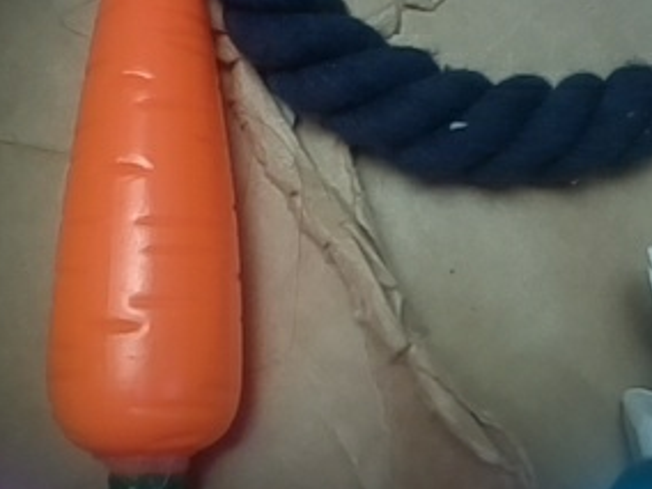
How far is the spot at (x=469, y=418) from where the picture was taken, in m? Maybe 0.130 m.
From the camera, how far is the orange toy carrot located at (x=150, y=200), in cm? It's roughly 11.8 cm from the lens.
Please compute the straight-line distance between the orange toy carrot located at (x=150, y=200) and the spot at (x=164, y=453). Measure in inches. About 1.6 in, straight-line.
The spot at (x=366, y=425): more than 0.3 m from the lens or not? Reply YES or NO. NO
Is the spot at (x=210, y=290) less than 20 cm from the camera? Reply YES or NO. YES
